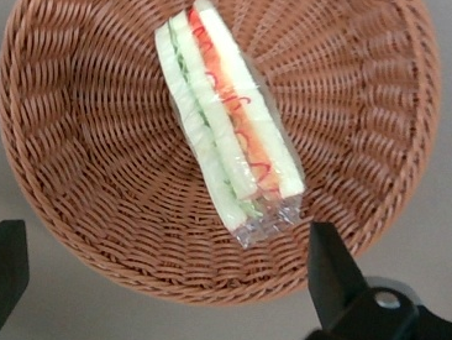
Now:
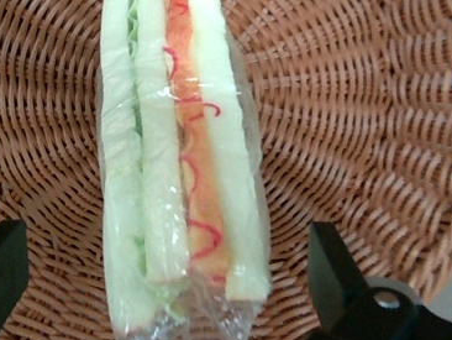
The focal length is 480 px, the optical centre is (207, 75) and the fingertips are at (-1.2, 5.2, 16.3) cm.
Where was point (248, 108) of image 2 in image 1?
[266, 93]
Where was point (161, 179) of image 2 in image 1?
[229, 146]
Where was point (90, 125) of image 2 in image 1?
[168, 133]
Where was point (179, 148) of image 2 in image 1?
[233, 127]
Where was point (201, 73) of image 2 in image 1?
[233, 81]
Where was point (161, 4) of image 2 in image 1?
[195, 45]
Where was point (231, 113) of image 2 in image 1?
[256, 99]
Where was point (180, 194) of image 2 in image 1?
[241, 151]
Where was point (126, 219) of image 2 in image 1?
[217, 172]
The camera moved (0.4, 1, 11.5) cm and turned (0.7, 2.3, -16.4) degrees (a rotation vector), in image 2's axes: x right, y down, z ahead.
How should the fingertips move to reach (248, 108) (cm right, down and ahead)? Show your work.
Same point in image 1: (266, 93)
Lens distortion: small
Corrected for the turn = (266, 93) rotated by (-0.7, -2.3, 16.4) degrees = (239, 112)
Disparity in x = 239 - 248 = -9 px, too small to triangulate
Estimated depth ≈ 17.1 cm
Right of the camera = (x - centre x) · depth / focal length = (248 - 207) · 17.1 / 480 = 1.5 cm
Down from the camera = (y - centre y) · depth / focal length = (108 - 75) · 17.1 / 480 = 1.2 cm
Offset = (right, down, depth) - fingertips = (1.5, 1.2, 17.1) - (-1.2, 5.2, 16.3) = (2.7, -4.0, 0.8) cm
Would the fingertips close on that exact spot? no
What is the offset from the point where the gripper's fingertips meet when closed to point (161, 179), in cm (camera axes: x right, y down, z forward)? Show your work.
Same point in image 1: (229, 146)
Lens distortion: small
Corrected for the turn = (229, 146) rotated by (-0.7, -2.3, 16.4) degrees = (188, 153)
Disparity in x = 188 - 161 = 27 px
Pixels from centre = 188 - 207 = -19 px
Depth = (focal length · move right - pixels from centre · move ahead) / disparity = (480 · 0.4 - (-19) · 11.5) / 27 = (192 - (-218.5)) / 27 = 410.5 / 27 = 15.2 cm
Right of the camera = (x - centre x) · depth / focal length = (161 - 207) · 15.2 / 480 = -1.5 cm
Down from the camera = (y - centre y) · depth / focal length = (179 - 75) · 15.2 / 480 = 3.3 cm
Offset = (right, down, depth) - fingertips = (-1.5, 3.3, 15.2) - (-1.2, 5.2, 16.3) = (-0.3, -1.9, -1.1) cm
Would the fingertips close on that exact spot? no
